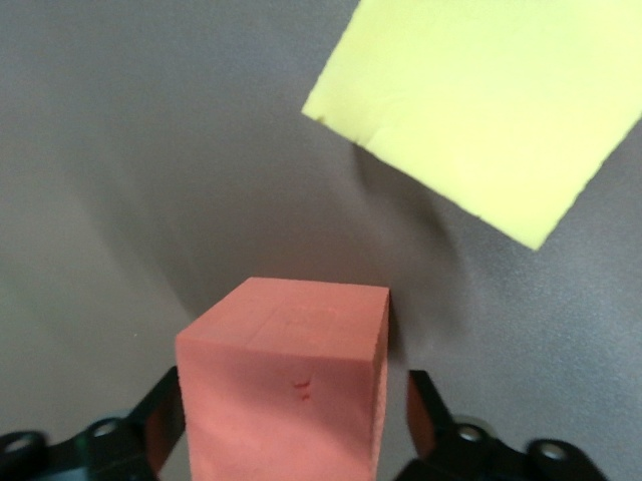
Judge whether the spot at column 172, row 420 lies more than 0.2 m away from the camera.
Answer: no
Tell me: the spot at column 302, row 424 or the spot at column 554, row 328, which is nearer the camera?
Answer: the spot at column 302, row 424
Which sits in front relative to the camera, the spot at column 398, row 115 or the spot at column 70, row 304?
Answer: the spot at column 398, row 115
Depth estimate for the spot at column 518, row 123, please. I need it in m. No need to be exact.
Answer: 0.08 m
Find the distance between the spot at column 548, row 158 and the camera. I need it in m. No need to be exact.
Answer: 0.08 m
